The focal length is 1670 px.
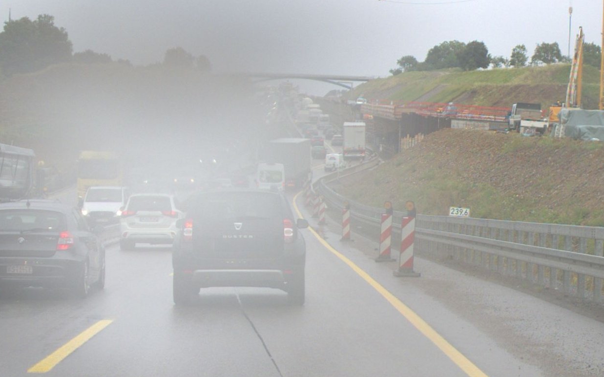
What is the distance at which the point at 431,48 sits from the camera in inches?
1300

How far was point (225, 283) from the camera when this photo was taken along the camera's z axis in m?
22.1

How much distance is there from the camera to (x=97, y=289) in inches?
928

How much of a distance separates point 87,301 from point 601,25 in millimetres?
15102

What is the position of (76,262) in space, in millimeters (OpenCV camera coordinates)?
(-3118, 1019, 23156)

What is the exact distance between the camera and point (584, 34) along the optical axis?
365 inches

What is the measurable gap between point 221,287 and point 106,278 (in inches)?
82.6

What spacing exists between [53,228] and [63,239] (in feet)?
0.90

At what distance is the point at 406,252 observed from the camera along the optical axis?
40926mm

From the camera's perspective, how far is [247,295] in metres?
21.8

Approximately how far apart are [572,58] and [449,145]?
105ft

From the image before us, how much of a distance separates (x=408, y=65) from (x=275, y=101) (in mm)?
19632

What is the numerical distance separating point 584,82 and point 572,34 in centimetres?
27

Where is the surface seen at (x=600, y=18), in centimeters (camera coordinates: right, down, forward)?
(164, -93, 921)

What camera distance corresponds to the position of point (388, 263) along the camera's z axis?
33.2 metres

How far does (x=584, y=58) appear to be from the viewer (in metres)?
9.29

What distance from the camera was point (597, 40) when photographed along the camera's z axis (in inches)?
361

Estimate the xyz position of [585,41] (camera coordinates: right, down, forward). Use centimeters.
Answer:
(157, -81, 929)
